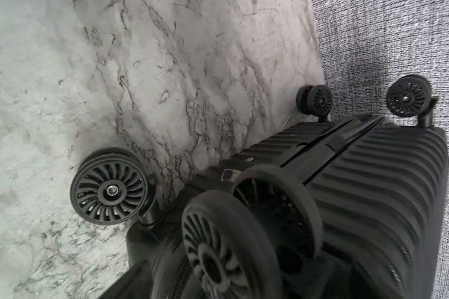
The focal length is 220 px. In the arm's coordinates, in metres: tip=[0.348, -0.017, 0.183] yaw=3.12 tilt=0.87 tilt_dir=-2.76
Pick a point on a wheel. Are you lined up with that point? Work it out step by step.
Wheel: pixel (408, 98)
Where the gripper would land, going straight down: (132, 193)
Gap right in the image ≈ 0.327 m
Gap up in the image ≈ 0.072 m
Image right, in the arm's axes = (cos(yaw), sin(yaw)) = (cos(3.12), sin(3.12)) = (-1.000, 0.022)
Image up, in the arm's axes = (-sin(yaw), cos(yaw)) = (-0.022, -1.000)
Move = gap right × image right + gap up × image up = 0.327 × (-1.000, 0.022) + 0.072 × (-0.022, -1.000) = (-0.329, -0.065) m
Target = tip + move = (0.348, -0.017) + (-0.329, -0.065) = (0.019, -0.082) m
Length of the move = √((-0.329)² + (-0.065)²) = 0.335 m
Lined up (within 0.02 m)? 0.335 ≥ 0.02, so no
